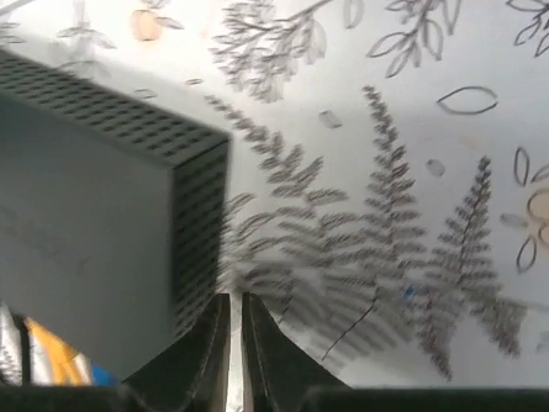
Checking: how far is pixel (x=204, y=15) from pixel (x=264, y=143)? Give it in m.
0.035 metres
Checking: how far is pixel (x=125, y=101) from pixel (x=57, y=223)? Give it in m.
0.044 metres
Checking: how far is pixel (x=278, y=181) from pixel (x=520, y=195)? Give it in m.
0.057 metres
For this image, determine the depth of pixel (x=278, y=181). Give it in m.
0.131 metres
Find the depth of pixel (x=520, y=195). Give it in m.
0.103 metres
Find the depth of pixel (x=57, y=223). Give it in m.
0.148 metres
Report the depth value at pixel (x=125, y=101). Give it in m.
0.140 metres
